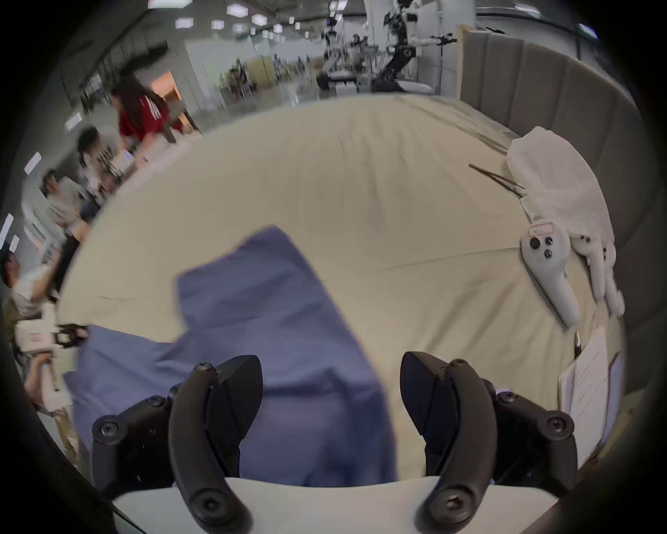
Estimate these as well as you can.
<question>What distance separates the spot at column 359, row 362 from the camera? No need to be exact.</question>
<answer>5 inches.</answer>
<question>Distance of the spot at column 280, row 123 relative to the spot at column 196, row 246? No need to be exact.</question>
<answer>17 inches.</answer>
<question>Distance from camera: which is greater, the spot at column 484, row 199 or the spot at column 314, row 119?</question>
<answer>The spot at column 314, row 119.</answer>
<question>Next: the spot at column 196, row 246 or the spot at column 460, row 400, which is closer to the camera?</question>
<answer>The spot at column 460, row 400.</answer>
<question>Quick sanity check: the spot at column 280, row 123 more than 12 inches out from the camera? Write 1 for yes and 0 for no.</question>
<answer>1</answer>
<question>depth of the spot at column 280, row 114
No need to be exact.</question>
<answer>20 inches.</answer>
